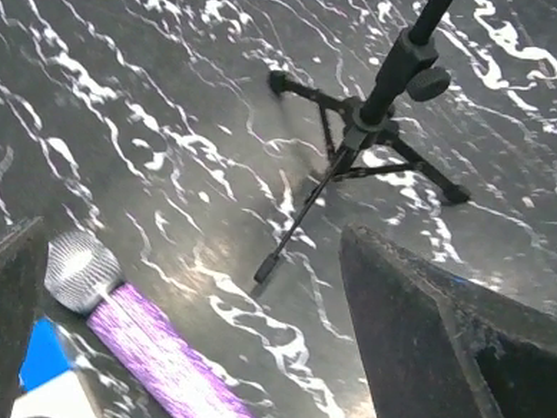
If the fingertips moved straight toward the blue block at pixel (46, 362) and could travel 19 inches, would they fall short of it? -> No.
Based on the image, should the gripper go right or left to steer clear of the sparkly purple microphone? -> right
